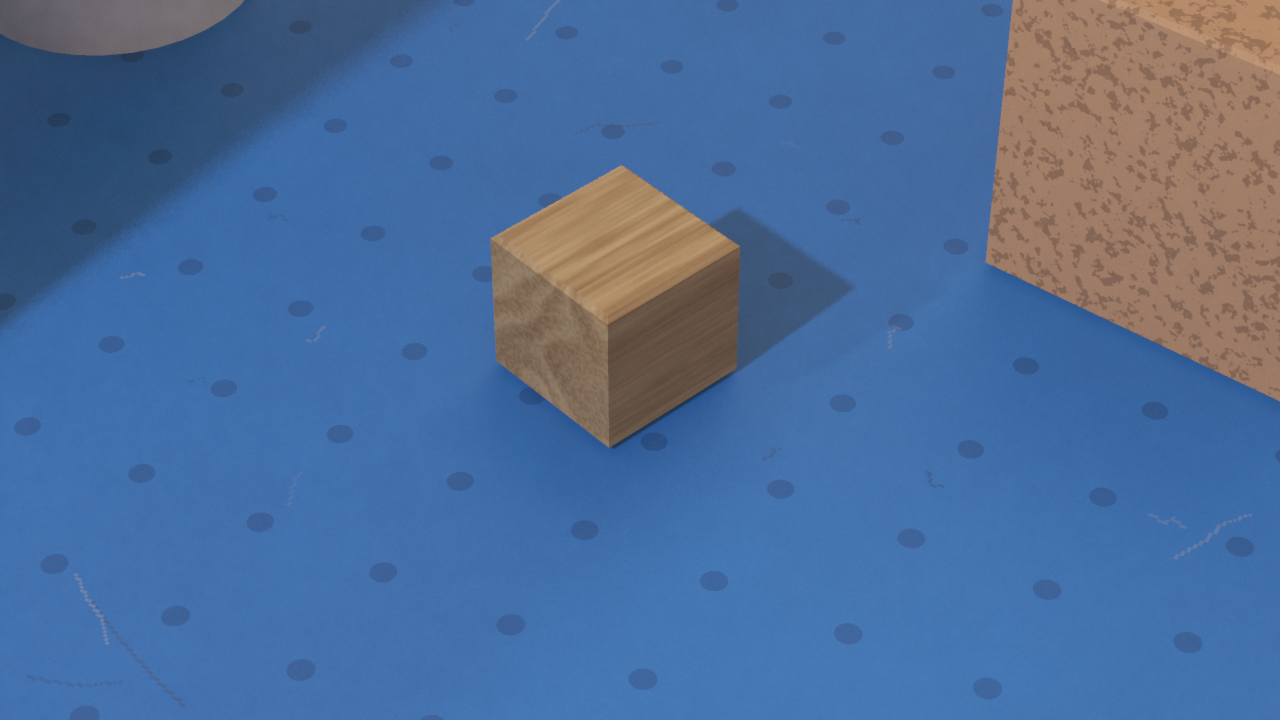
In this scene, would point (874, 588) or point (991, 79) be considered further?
point (991, 79)

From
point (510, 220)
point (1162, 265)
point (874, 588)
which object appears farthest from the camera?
point (510, 220)

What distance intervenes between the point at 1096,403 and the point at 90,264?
0.518 ft

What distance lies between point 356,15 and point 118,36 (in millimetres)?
41

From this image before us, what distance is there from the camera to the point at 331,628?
0.394 meters

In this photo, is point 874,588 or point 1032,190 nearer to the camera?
point 874,588

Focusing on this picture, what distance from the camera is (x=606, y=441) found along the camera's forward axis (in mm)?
418

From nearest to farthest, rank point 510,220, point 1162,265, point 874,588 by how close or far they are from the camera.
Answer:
point 874,588 < point 1162,265 < point 510,220

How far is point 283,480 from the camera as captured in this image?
1.362 feet

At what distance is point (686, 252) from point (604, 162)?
0.061m

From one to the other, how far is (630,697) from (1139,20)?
11.9 centimetres

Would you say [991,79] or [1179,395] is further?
[991,79]

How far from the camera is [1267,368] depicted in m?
0.424

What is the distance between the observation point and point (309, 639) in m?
0.392

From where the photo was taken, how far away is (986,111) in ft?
1.576

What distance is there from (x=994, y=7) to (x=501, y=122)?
3.60 inches

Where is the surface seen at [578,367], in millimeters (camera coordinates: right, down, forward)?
(-9, 1, 415)

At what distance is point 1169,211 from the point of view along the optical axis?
41.9 cm

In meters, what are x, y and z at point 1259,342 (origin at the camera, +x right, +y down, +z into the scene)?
(0.091, -0.003, 0.422)

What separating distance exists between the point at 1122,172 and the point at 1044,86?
1.7 centimetres

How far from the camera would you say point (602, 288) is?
0.407 m

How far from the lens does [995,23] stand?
19.64 inches

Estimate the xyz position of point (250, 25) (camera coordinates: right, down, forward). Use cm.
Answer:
(-6.8, -5.8, 49.9)
